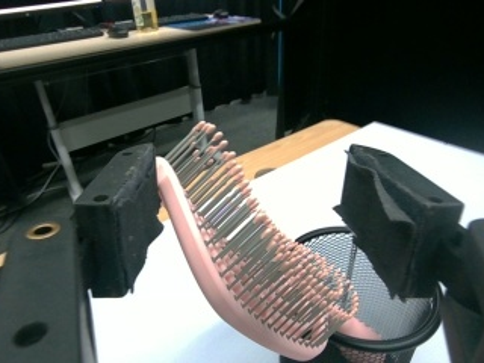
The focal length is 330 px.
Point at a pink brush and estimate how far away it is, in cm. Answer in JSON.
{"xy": [285, 298], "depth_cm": 11.7}
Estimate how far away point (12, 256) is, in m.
0.06
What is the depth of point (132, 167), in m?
0.09
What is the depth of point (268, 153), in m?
0.57
